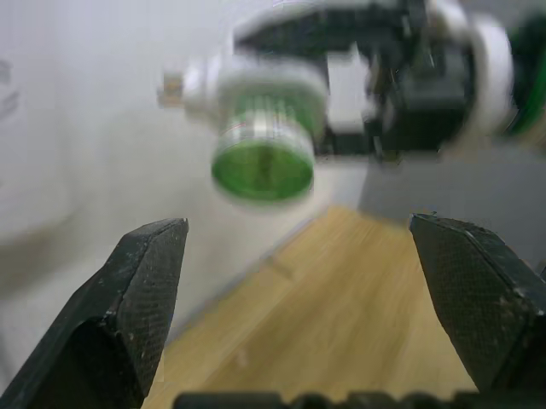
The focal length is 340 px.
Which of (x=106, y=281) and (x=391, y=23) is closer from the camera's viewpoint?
(x=106, y=281)

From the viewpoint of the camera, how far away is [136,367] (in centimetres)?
6.5

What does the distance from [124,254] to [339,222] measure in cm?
49.7

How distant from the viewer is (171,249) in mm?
89

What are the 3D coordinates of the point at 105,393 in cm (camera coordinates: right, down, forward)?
(-3.0, 3.5, 6.1)

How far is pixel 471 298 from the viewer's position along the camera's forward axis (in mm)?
73

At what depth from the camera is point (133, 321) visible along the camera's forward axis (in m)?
0.065

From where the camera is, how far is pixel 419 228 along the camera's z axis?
0.102m

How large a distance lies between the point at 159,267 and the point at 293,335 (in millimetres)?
296

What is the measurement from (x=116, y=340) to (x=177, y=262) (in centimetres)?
3.4

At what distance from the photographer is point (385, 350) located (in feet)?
1.107

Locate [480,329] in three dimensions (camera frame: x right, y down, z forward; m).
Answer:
(0.044, 0.026, 0.069)

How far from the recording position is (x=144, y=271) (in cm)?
7.1

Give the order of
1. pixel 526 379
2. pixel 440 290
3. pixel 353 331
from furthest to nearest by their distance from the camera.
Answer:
pixel 353 331
pixel 440 290
pixel 526 379

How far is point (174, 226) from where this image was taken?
93 mm

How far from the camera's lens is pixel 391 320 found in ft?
1.212

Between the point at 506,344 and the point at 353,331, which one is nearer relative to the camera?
the point at 506,344

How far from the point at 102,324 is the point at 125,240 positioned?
24 mm

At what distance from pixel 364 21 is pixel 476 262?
4.41 inches

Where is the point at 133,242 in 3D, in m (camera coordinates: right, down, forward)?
(-0.031, 0.009, 0.077)

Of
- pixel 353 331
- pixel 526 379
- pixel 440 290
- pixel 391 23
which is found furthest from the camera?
pixel 353 331

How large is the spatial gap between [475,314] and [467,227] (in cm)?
2.1

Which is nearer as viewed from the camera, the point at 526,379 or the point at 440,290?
the point at 526,379
